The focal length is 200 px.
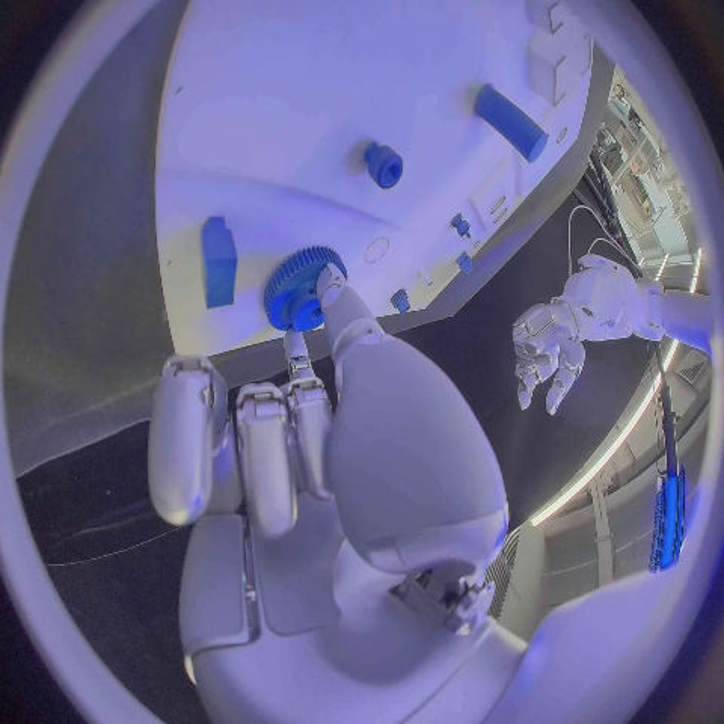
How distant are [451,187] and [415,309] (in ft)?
0.77

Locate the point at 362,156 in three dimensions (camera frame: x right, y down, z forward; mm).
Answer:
(3, -70, 69)

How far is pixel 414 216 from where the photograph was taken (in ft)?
0.42

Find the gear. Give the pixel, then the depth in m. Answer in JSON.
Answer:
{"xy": [300, 288], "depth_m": 0.119}

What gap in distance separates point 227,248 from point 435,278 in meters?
0.28

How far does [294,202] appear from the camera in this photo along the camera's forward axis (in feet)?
0.28

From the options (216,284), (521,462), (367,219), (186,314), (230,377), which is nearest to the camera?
(216,284)

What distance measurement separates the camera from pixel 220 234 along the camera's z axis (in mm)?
63

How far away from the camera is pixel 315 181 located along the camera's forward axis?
70 millimetres

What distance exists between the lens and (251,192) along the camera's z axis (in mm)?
67

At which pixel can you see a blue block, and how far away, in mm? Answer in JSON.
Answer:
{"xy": [217, 261], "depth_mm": 59}

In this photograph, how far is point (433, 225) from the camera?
0.541ft

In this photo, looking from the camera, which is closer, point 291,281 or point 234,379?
point 291,281

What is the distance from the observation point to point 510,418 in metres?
0.83

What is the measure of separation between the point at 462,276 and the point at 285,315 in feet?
1.22

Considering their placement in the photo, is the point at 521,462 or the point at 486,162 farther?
the point at 521,462

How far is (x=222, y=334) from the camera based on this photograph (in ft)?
0.40

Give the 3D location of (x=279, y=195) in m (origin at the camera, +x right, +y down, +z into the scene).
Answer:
(-0.034, -0.060, 0.076)

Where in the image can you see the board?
[302, 91]
